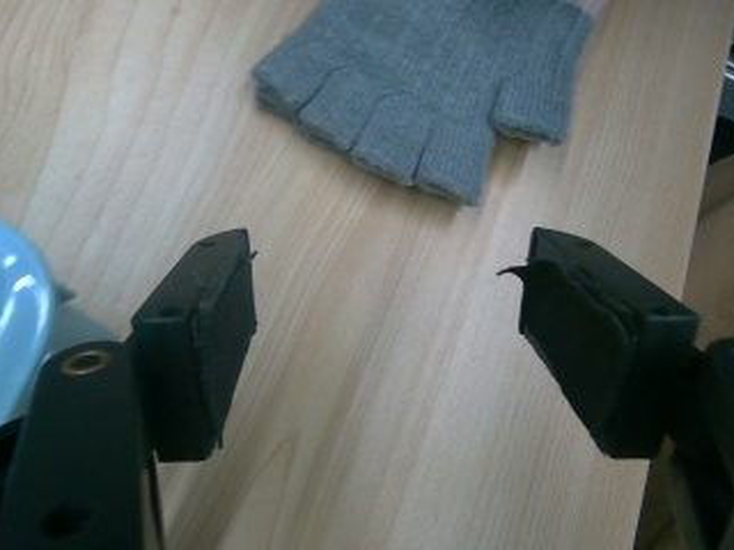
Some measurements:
**What's the range from the camera to the spot at pixel column 184, row 500? I need it in inches.**
6.1

**The spot at pixel column 664, row 388 or the spot at pixel column 469, row 503, farther from camera?**
spot at pixel column 469, row 503

**how far is it the spot at pixel column 501, row 315 to the spot at pixel column 469, row 503
I need it in inches.**
2.7

**How far is the spot at pixel column 262, row 145 from where the picture was taken? I need it in inches.**
7.5

**depth from camera for the spot at pixel column 115, row 269
I need it in inches.**
6.7

**Let me know the depth of the spot at pixel column 501, row 315. I need it in inches.**
7.4

**Distance from camera to the spot at pixel column 173, row 46: does it exceed 5 inches?**
Yes.

